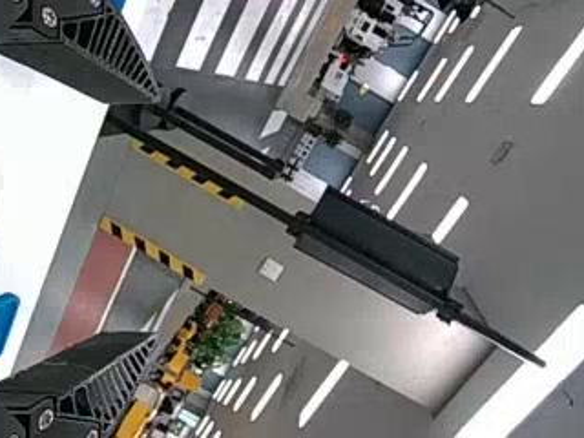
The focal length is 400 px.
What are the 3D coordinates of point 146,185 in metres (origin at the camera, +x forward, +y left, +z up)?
(2.497, 0.906, 0.212)

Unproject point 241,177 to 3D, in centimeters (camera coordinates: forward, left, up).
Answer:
(254.3, 31.9, 26.4)

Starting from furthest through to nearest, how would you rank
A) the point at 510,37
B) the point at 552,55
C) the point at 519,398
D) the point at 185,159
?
1. the point at 510,37
2. the point at 552,55
3. the point at 519,398
4. the point at 185,159

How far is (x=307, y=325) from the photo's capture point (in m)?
2.636

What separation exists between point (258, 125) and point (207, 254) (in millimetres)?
3433

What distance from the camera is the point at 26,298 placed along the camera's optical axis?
62.5 centimetres

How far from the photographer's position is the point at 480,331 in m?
1.679

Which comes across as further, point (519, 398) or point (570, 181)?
point (570, 181)

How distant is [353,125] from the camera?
11.259m

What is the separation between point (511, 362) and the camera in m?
2.313

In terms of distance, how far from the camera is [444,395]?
2.652 meters

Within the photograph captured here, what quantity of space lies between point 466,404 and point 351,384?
2.010m

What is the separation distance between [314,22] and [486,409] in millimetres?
5005

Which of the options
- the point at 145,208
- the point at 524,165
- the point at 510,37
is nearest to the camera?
the point at 145,208

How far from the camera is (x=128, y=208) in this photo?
2568mm

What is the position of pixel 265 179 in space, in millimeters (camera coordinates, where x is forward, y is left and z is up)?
(2564, 169, 254)

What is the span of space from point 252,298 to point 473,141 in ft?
11.878

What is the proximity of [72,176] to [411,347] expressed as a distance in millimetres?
2461

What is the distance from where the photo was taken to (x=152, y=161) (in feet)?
8.019

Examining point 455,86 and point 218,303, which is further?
point 218,303

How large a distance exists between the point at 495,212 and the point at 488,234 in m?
0.222

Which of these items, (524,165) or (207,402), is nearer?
(524,165)

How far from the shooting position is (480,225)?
3.544m
